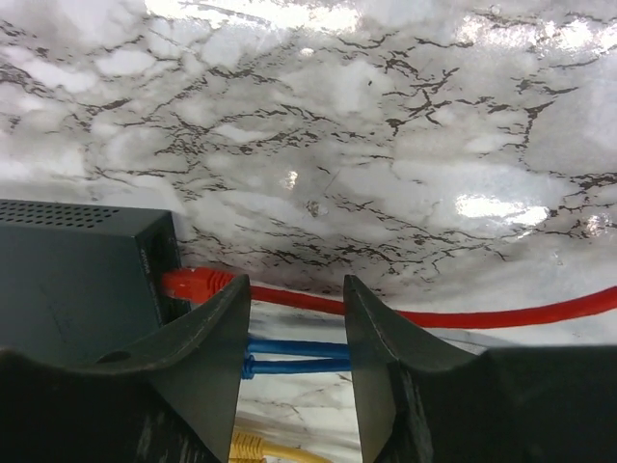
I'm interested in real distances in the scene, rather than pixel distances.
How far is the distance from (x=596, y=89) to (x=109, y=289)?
0.603 ft

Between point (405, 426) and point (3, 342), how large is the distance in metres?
0.208

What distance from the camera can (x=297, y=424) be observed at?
0.671 ft

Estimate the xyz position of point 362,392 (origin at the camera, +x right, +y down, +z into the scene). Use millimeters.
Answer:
(14, 43, 103)

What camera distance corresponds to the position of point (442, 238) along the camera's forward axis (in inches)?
5.47

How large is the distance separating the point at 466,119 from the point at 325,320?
0.325 ft

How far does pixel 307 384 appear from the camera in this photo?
7.43 inches

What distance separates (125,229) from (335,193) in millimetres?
82

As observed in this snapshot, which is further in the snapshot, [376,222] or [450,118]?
[376,222]

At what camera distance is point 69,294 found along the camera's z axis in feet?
0.525

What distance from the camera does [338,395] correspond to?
0.188 metres

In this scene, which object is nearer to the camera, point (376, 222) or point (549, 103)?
point (549, 103)

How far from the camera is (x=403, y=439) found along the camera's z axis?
0.065 m

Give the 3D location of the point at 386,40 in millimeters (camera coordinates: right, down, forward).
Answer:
(23, -59, 115)

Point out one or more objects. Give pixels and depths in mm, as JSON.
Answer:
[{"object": "red plug", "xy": [193, 285], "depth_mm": 154}]

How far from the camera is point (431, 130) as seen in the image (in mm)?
123

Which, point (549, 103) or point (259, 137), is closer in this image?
point (549, 103)

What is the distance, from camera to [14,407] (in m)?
0.037
